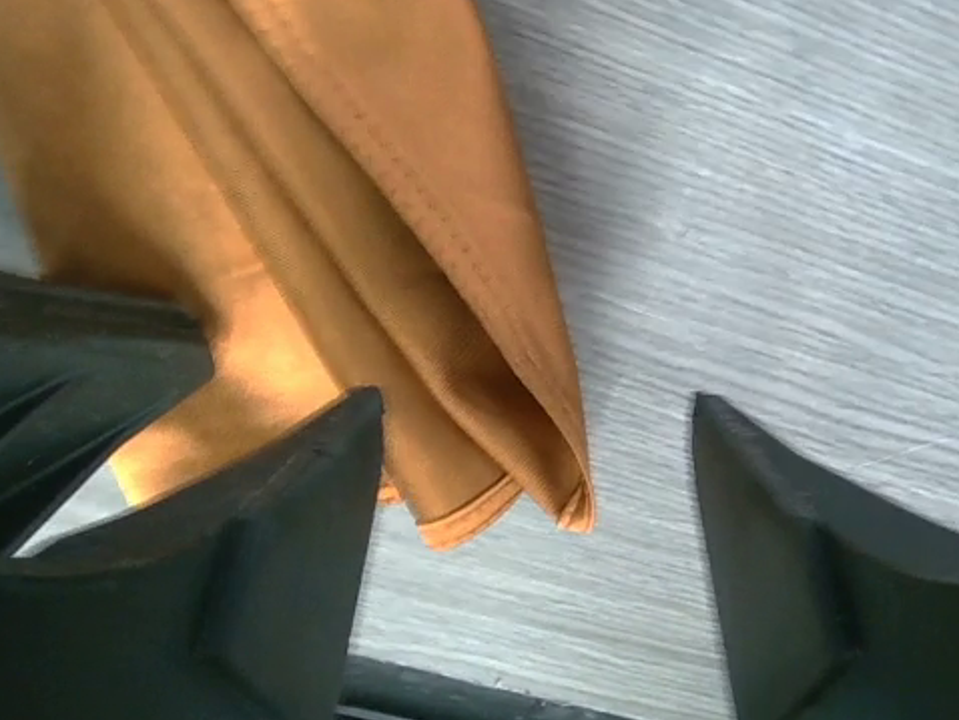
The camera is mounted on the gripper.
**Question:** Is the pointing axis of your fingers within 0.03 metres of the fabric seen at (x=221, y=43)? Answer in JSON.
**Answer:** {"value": false}

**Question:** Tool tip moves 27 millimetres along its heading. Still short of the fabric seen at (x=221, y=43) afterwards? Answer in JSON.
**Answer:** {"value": true}

